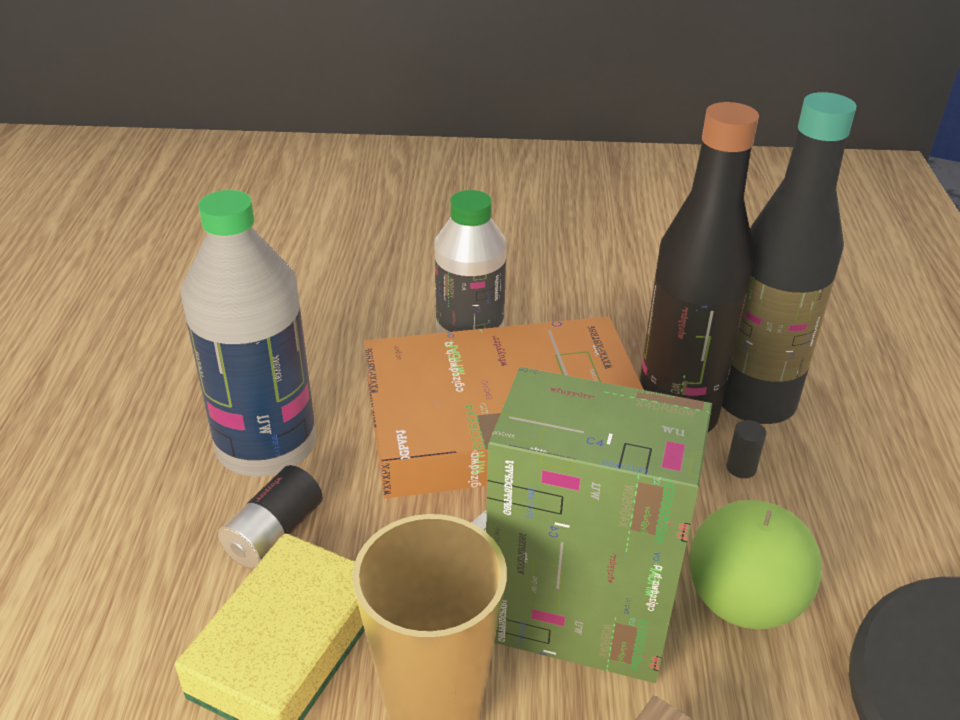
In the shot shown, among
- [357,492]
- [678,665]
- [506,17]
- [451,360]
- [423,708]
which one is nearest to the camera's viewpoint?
[423,708]

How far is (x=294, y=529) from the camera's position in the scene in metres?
0.613

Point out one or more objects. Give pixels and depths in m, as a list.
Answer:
- battery [270,515]: 0.597 m

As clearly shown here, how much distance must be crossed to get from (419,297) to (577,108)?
0.326m

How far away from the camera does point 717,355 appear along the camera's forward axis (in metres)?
0.654

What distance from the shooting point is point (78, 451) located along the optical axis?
2.230 feet

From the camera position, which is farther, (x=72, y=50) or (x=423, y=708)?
(x=72, y=50)

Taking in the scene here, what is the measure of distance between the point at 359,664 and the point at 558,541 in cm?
14.4

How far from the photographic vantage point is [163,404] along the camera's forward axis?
0.718 m

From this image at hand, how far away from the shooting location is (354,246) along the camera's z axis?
88.4 centimetres

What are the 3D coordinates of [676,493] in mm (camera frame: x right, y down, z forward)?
(90, 61, 453)

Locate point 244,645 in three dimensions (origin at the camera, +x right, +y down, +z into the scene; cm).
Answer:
(-12.4, 15.1, 52.4)

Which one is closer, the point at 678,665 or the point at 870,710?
the point at 870,710

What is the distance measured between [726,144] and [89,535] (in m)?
0.455

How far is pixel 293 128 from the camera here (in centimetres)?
105.3

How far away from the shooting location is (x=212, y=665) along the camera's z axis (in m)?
0.514

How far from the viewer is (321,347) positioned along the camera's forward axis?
0.772 metres

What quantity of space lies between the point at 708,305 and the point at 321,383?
290 mm
